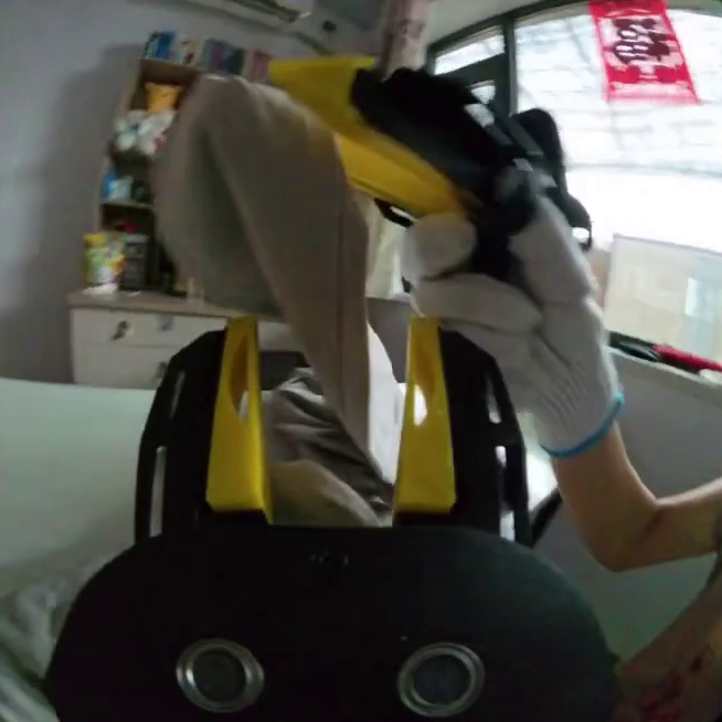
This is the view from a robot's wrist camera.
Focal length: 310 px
| depth at the spot at pixel (101,150) | 95 centimeters |
| distance from camera to the spot at pixel (92,156) | 93 centimeters |
| the spot at pixel (181,62) observed depth | 88 centimeters |
| closest to lens, the spot at pixel (125,413) or the spot at pixel (89,142) | the spot at pixel (125,413) |
| the spot at pixel (166,310) depth estimate | 103 centimeters |
